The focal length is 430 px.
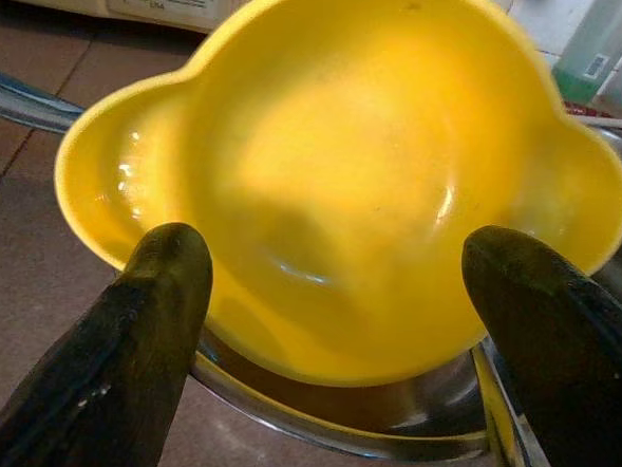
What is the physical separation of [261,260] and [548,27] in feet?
1.828

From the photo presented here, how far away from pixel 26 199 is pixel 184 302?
0.126m

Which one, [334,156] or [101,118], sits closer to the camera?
[101,118]

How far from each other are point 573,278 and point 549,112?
5.7 cm

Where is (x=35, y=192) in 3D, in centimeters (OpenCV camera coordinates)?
(-11.0, -1.6, 17.0)

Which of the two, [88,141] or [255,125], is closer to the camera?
[88,141]

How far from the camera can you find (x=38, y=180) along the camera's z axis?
0.176 m

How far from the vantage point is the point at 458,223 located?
5.36 inches

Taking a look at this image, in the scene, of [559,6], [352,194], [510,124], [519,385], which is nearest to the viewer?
[519,385]

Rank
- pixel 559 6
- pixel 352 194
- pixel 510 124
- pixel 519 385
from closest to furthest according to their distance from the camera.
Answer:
pixel 519 385, pixel 510 124, pixel 352 194, pixel 559 6

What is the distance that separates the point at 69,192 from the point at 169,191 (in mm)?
25

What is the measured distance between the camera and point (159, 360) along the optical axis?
6.9 centimetres

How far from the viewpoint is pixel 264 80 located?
11.7cm

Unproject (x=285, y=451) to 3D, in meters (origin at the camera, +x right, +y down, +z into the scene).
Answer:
(-0.007, 0.064, 0.123)

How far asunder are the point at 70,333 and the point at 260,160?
80mm

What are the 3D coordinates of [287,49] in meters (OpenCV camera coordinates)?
(-0.006, -0.048, 0.111)

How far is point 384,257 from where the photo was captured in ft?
0.459

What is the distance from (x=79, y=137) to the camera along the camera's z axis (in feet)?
0.318

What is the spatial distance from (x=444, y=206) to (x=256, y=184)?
0.200 ft

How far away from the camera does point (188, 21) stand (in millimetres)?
284

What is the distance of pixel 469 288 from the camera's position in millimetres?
104

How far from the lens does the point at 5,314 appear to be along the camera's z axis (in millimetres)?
130

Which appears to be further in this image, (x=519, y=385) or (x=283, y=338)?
(x=283, y=338)
